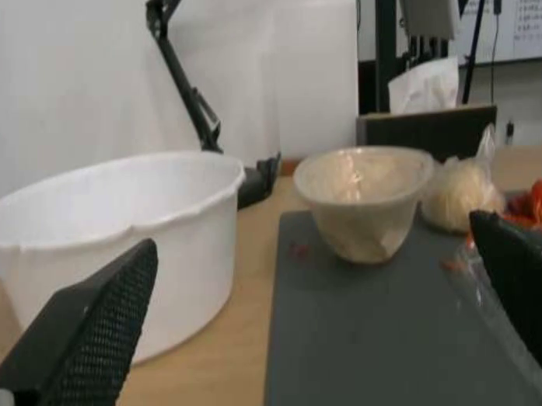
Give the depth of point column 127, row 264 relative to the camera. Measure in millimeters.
101mm
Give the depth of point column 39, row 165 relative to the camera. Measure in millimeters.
802mm
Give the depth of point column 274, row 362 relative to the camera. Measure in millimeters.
289mm
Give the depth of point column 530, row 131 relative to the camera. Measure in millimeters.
2728mm
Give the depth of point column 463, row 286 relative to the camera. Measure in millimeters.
338mm
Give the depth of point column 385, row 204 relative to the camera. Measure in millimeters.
330mm
